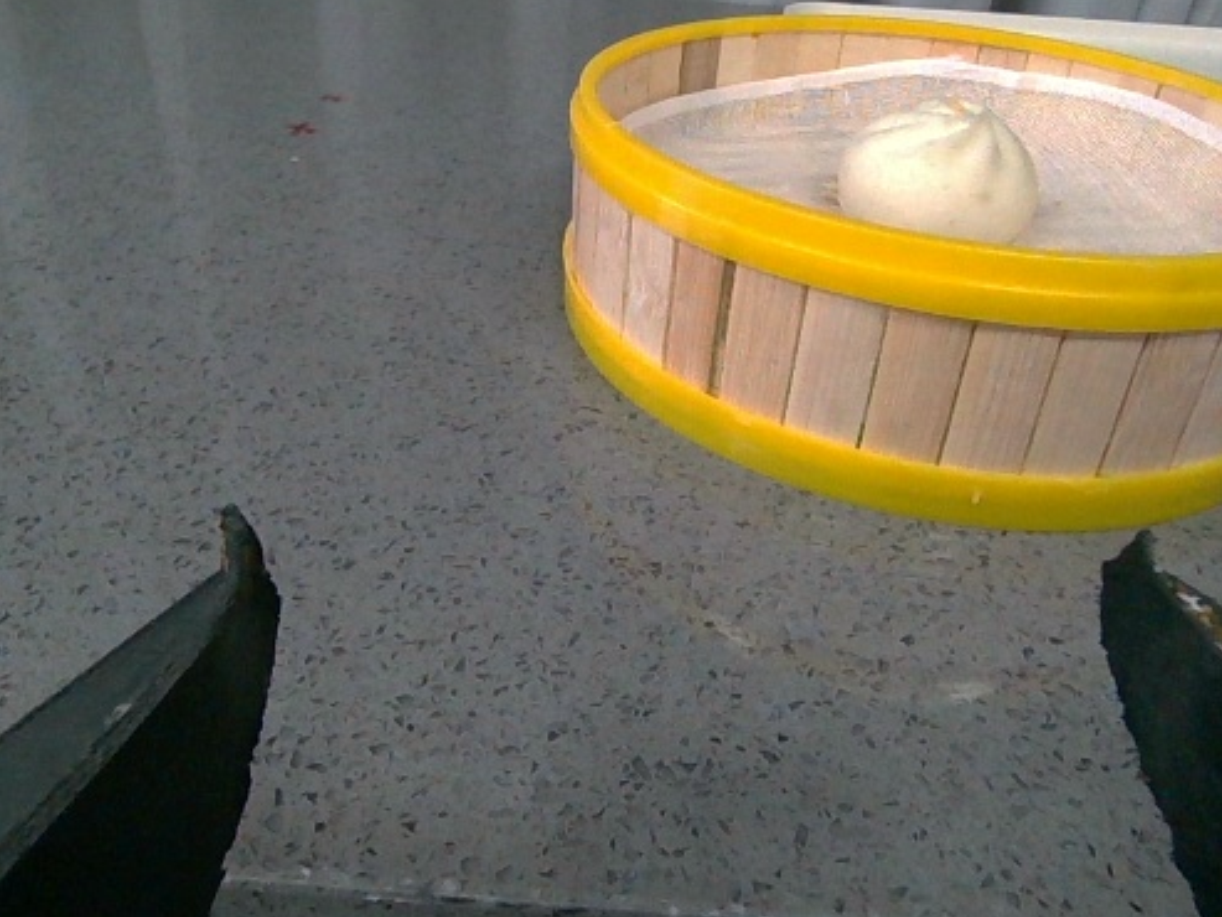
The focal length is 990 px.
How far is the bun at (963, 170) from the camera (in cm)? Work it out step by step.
Real size ≈ 5.6 cm
Edges: (846, 149), (1036, 184)
Size in the image = √((1036 − 846)² + (184 − 149)²) = 193 px
Depth = focal length × real size ÷ size in the image = 990 × 5.6 ÷ 193 = 28.7 cm
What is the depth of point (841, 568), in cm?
21.4
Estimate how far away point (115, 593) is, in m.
0.198
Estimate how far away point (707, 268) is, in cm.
22.7
